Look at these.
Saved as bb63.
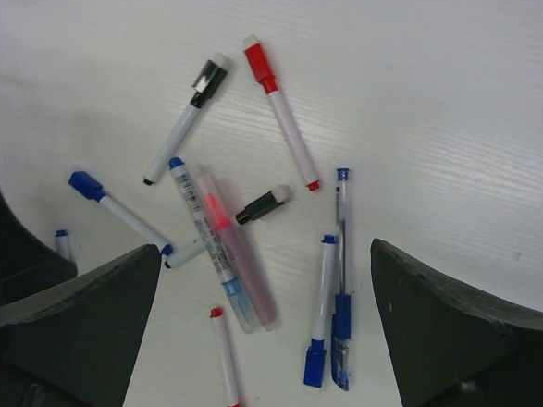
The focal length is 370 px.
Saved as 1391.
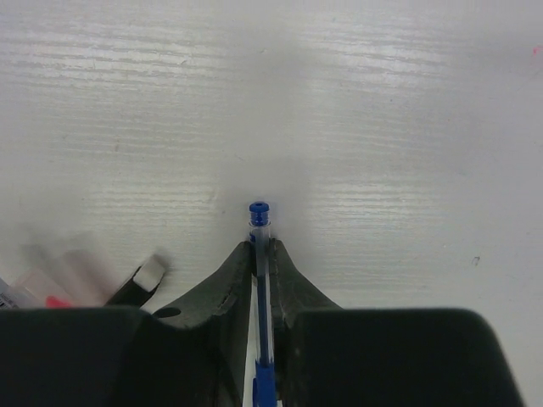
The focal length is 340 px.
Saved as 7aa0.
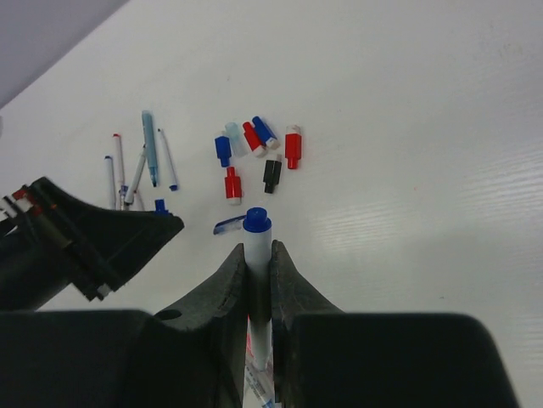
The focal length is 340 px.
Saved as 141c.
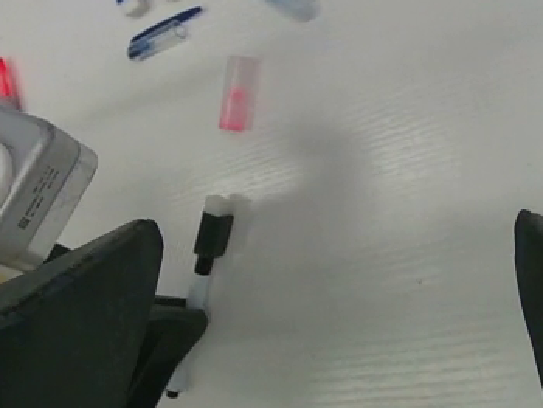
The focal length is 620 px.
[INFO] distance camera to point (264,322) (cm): 32.3
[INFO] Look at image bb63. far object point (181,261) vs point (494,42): point (181,261)
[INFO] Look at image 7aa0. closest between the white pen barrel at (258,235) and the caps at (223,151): white pen barrel
